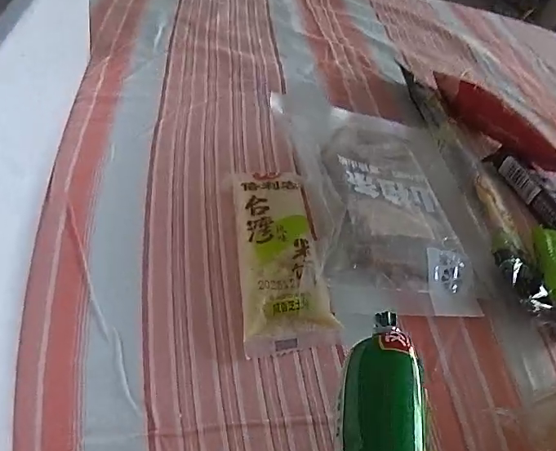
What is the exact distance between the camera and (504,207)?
0.295 meters

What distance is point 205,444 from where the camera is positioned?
0.573ft

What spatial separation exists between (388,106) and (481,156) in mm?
76

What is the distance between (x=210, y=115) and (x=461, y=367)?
21.4 centimetres

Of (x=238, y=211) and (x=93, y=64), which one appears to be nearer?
(x=238, y=211)

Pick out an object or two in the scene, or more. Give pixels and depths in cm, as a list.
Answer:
- striped tablecloth [112, 267]: 22.7 cm
- yellow rice-cracker packet [281, 263]: 22.0 cm

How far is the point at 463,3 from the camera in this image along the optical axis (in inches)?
80.79

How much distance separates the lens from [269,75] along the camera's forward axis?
35.9cm

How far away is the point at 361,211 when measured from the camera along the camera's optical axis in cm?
23.4

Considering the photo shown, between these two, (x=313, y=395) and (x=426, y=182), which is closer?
(x=313, y=395)

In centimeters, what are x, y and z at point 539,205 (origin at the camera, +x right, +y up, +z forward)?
(16.1, 1.9, 28.8)

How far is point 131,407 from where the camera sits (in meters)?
0.182

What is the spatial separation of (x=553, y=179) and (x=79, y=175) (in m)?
0.313

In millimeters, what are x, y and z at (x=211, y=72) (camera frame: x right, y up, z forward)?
(-51, 113, 355)

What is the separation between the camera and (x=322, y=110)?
0.337 metres

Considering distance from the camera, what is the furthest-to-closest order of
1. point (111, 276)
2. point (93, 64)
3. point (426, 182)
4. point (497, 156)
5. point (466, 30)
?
point (466, 30) → point (93, 64) → point (497, 156) → point (426, 182) → point (111, 276)

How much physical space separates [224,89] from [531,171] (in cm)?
21.1

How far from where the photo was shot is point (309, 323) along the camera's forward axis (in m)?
0.209
